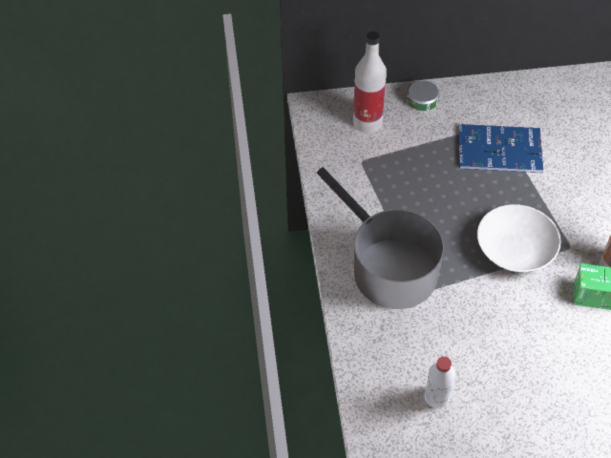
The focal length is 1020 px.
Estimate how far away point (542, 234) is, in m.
2.411
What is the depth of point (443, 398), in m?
2.132
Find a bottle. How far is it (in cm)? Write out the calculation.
Pixel: (439, 383)
Edge pixels: (428, 379), (453, 385)
Apparent size = √((453 - 428)² + (385 - 379)²) = 26 px
True size ≈ 5.3 cm
Depth = focal length · true size / apparent size = 1020 · 5.3 / 26 = 207.9 cm
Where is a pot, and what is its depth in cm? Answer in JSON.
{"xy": [392, 253], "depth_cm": 239.9}
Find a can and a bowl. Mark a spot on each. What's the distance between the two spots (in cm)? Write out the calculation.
Can: pixel (423, 95), depth ≈ 265.5 cm
Bowl: pixel (518, 238), depth ≈ 242.2 cm
Difference in the image plane ≈ 41.8 cm
Depth difference = 265.5 - 242.2 = 23.3 cm
Straight-line distance = √(difference in the image plane² + depth difference²) = √(41.8² + 23.3²) = 47.9 cm
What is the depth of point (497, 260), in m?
2.373
